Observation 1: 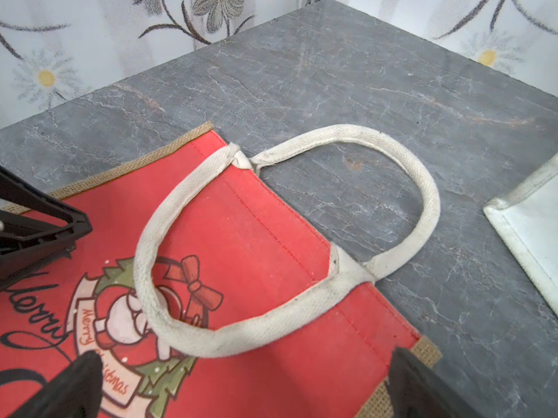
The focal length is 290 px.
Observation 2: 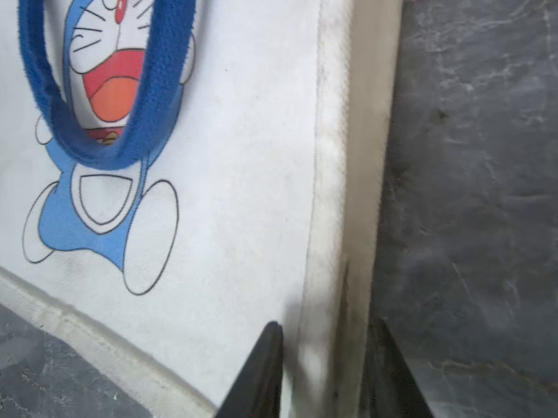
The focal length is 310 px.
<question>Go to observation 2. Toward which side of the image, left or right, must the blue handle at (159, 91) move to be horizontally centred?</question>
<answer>right</answer>
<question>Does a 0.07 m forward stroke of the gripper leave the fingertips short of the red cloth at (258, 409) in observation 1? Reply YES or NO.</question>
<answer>NO.</answer>
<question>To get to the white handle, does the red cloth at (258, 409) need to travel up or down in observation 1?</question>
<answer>up</answer>
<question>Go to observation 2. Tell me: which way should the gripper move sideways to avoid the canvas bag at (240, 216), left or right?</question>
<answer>right</answer>
